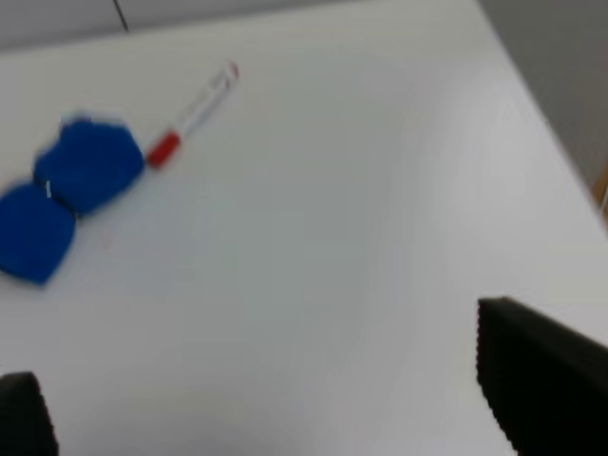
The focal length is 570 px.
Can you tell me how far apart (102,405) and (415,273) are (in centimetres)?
20.6

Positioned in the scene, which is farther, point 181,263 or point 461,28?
point 461,28

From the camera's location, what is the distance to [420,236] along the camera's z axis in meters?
0.39

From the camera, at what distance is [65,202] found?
406 mm

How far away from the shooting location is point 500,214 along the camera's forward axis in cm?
39.6

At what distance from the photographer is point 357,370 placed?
0.33 m

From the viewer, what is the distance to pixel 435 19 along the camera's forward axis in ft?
1.78

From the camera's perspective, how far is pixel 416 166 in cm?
42.9

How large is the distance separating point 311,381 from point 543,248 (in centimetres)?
17.5

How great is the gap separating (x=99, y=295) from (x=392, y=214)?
206 millimetres

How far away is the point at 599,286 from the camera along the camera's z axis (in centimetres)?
35.5

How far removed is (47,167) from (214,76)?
175mm

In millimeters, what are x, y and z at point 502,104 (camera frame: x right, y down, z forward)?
(161, -103, 464)

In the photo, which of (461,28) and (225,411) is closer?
(225,411)

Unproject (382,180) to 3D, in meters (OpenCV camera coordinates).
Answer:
(0.060, -0.038, 0.423)

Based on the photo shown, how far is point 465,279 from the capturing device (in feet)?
1.20

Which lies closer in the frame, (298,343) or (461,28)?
(298,343)

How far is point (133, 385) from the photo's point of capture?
1.108 ft

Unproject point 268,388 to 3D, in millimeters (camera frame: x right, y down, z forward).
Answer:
(-19, 90, 331)

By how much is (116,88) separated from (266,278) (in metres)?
0.25

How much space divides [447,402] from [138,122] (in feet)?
1.08
